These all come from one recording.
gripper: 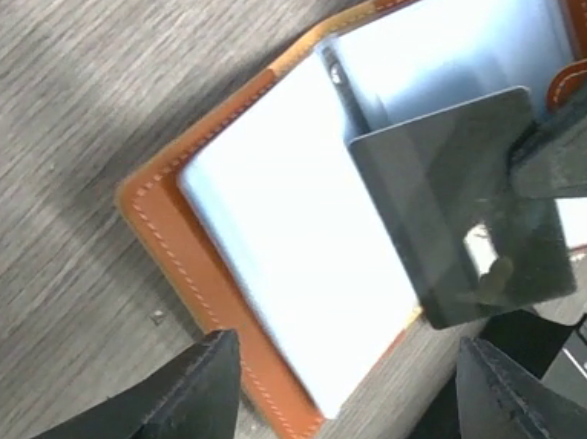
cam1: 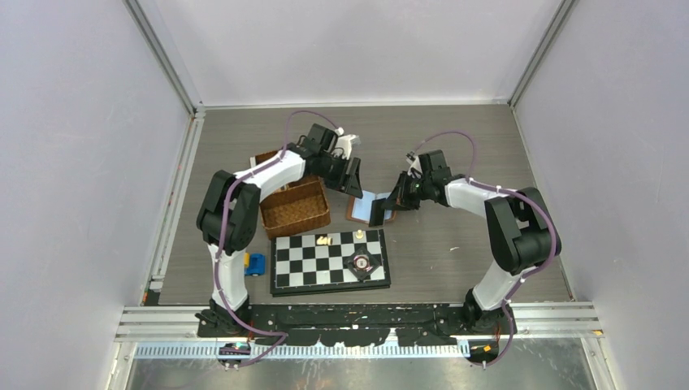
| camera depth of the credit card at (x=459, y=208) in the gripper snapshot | 8.1 inches |
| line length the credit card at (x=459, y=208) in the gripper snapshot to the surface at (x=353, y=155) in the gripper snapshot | 1.5 inches |
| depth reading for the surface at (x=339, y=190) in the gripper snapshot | 8.0 inches |
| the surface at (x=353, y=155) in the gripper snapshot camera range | 7.9 inches |
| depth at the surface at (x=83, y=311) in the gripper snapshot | 7.2 inches |
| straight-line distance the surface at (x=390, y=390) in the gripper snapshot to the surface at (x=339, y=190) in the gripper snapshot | 3.3 inches |
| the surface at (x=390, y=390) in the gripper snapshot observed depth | 9.5 inches |
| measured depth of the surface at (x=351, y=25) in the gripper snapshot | 7.8 inches |
